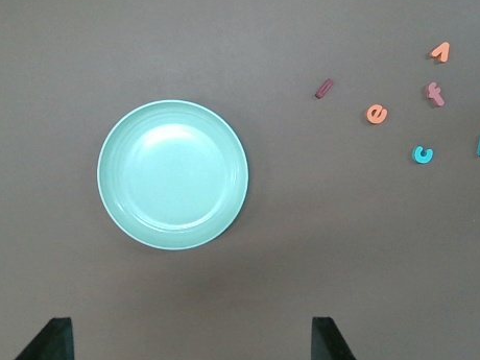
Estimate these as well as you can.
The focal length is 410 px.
- the green plate seen at [172, 168] forward offset from the jaw tips along the approach axis: 39 cm.
- the green plate seen at [172, 168] offset left or right of the fingertips: Left: 5 cm.
- Up/down (gripper camera) from the tool axis to the green plate seen at [172, 168]: Up.
